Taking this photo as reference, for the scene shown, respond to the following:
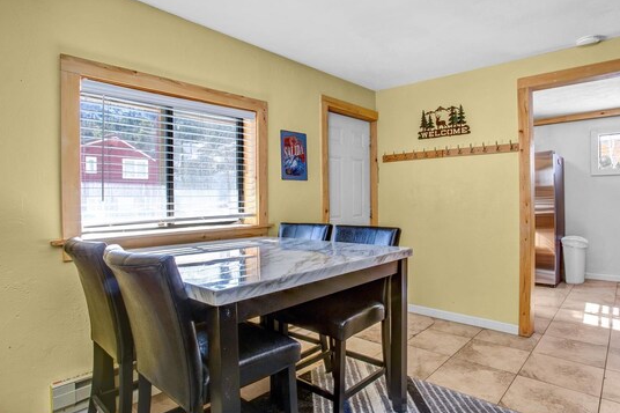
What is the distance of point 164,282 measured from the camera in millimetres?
1124

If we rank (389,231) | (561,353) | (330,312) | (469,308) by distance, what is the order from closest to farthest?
(330,312) < (389,231) < (561,353) < (469,308)

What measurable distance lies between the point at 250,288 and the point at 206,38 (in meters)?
2.09

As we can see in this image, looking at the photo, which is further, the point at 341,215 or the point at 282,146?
the point at 341,215

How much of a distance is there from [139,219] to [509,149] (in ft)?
10.00

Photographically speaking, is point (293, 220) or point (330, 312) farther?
point (293, 220)

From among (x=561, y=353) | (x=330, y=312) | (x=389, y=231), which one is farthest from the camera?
(x=561, y=353)

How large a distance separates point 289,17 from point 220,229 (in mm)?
1521

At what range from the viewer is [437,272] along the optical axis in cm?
378

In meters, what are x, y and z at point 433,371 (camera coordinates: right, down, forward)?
(0.86, 1.15, 2.56)

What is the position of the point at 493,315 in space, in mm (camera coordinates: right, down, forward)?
(1707, 1010, 3402)

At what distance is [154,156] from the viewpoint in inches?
95.9

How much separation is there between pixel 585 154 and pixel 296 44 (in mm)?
4662

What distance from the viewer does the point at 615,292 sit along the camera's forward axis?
445 cm

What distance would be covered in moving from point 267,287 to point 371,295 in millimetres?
974

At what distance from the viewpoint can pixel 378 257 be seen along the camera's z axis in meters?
1.78

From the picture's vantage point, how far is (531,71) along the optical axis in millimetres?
3155

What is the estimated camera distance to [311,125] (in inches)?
135

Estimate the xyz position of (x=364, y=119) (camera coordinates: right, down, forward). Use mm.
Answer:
(616, -966, 4129)

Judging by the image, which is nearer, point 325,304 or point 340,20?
point 325,304

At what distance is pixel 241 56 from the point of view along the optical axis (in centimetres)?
286

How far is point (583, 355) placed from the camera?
2763 mm

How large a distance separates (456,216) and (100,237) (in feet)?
9.96
